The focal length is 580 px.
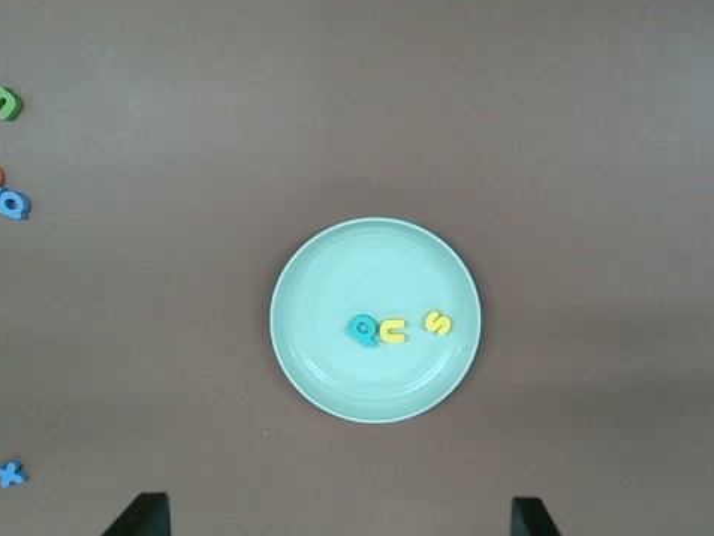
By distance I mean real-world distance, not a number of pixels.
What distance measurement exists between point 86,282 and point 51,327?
60mm

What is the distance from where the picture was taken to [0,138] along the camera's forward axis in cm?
56.4

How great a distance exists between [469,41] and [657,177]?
217mm

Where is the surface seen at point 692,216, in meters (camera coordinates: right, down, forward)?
(0.320, -0.049, 0.538)

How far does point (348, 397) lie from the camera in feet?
1.86

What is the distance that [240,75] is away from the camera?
0.55 metres

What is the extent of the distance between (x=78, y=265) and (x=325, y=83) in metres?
0.30

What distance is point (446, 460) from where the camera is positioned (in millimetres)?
583

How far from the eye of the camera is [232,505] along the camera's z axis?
603mm

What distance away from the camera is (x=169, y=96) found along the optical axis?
1.808ft

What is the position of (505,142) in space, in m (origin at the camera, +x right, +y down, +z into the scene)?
(0.138, -0.116, 0.539)

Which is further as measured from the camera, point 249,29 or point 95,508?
point 95,508

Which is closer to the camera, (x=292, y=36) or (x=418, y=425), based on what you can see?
(x=292, y=36)

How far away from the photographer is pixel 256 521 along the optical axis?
60.4 cm

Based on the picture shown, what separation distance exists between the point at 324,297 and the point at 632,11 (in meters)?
0.38

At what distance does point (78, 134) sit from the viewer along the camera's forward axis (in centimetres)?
56.0

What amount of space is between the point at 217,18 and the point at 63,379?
0.38 meters

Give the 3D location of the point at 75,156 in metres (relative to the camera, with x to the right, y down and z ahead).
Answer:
(-0.265, -0.105, 0.563)

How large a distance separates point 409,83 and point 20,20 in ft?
1.18

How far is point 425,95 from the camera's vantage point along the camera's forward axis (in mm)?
537
